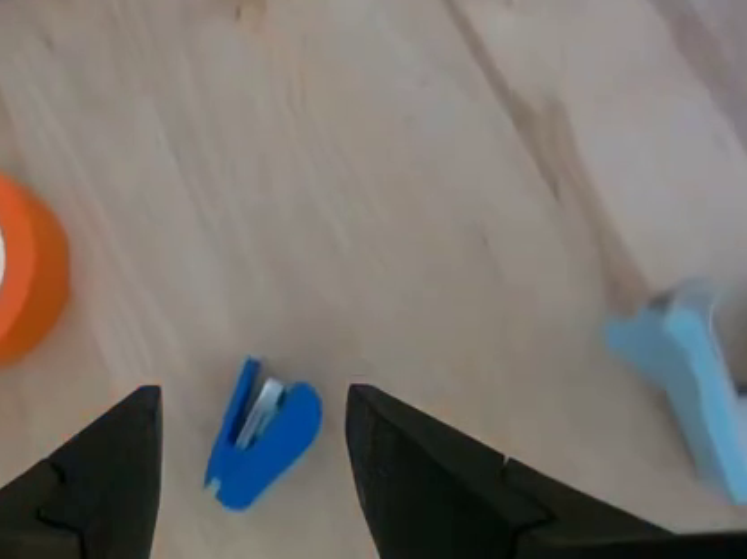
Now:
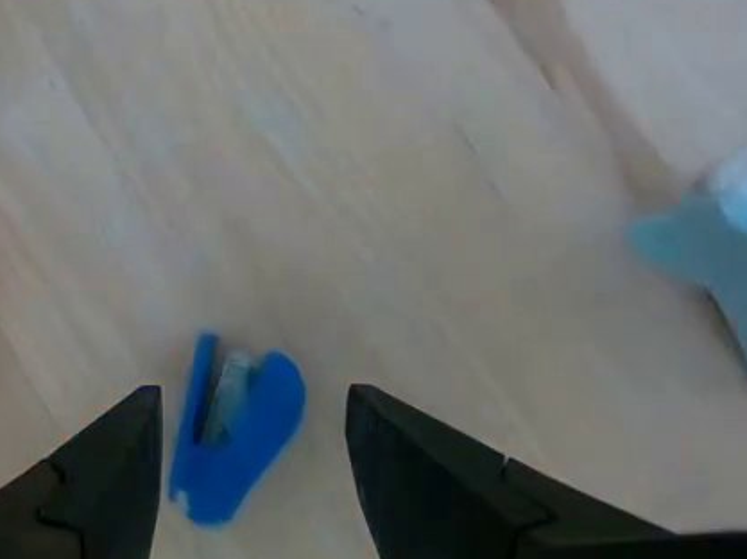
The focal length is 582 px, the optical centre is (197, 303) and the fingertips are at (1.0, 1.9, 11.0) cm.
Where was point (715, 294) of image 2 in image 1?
[670, 397]
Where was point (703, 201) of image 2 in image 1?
[656, 318]
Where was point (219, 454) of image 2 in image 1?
[248, 454]
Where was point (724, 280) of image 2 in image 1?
[675, 386]
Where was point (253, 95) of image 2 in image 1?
[313, 172]
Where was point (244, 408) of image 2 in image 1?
[273, 422]
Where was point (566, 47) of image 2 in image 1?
[573, 169]
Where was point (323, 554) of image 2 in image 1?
[322, 545]
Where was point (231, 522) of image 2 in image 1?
[252, 508]
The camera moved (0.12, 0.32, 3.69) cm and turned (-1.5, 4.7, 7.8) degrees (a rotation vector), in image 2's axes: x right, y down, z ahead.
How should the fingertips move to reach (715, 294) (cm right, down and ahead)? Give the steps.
In image 1: (670, 397)
Lens distortion: small
With the camera's turn undone = (670, 397) rotated by (1.5, -4.7, -7.8) degrees = (601, 319)
Disparity in x = 601 − 715 = -114 px
Pixels from centre = 601 − 197 = 404 px
Depth = (focal length × move right − pixels from centre × move ahead) ÷ disparity = (582 × 0.12 − 404 × 3.69) ÷ (-114) = (69.84 − 1490.76) ÷ (-114) = -1420.92 ÷ (-114) = 12.5 cm
Right of the camera ≈ 11.3 cm
Down from the camera ≈ -0.2 cm
From the fingertips = (right, down, depth) − fingertips = (11.3, -0.2, 12.5) − (1.0, 1.9, 11.0) = (10.3, -2.1, 1.5) cm
Would the fingertips close on that exact spot? no
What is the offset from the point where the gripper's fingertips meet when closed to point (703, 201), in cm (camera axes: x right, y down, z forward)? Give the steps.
In image 1: (656, 318)
Lens distortion: small
With the camera's turn undone = (656, 318) rotated by (1.5, -4.7, -7.8) degrees = (581, 247)
Disparity in x = 581 − 703 = -122 px
Pixels from centre = 581 − 197 = 384 px
Depth = (focal length × move right − pixels from centre × move ahead) ÷ disparity = (582 × 0.12 − 384 × 3.69) ÷ (-122) = (69.84 − 1416.96) ÷ (-122) = -1347.12 ÷ (-122) = 11.0 cm
Right of the camera ≈ 9.7 cm
Down from the camera ≈ -2.0 cm
From the fingertips = (right, down, depth) − fingertips = (9.7, -2.0, 11.0) − (1.0, 1.9, 11.0) = (8.7, -3.9, 0.0) cm
Would the fingertips close on that exact spot? no
